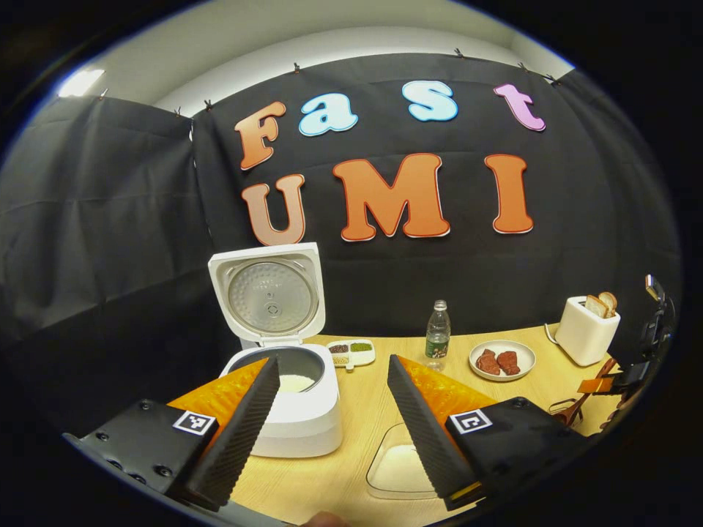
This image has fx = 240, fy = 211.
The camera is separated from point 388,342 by 31.0 in.
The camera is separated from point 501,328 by 27.6 in.
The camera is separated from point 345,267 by 34.0 in.
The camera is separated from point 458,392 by 3.6 in.
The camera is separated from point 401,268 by 31.1 in.
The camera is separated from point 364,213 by 31.1 in.
